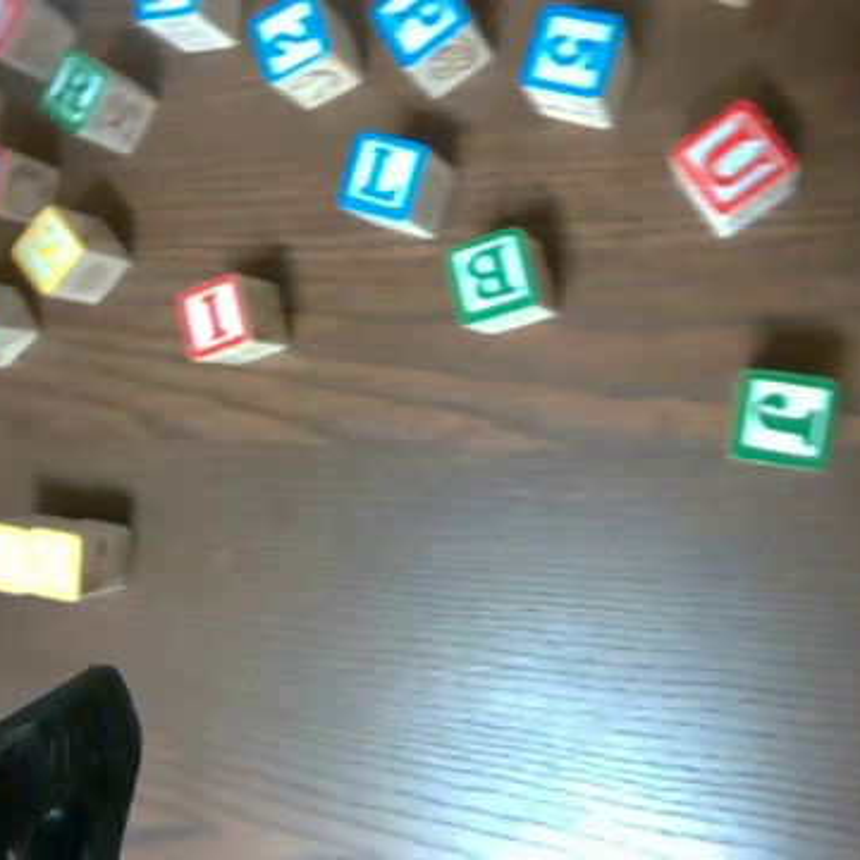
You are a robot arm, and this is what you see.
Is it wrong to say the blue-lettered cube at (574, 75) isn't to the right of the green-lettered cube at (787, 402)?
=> No.
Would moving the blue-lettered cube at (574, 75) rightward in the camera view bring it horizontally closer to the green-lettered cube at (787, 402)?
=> Yes.
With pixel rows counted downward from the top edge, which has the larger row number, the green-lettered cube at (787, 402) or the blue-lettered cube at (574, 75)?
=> The green-lettered cube.
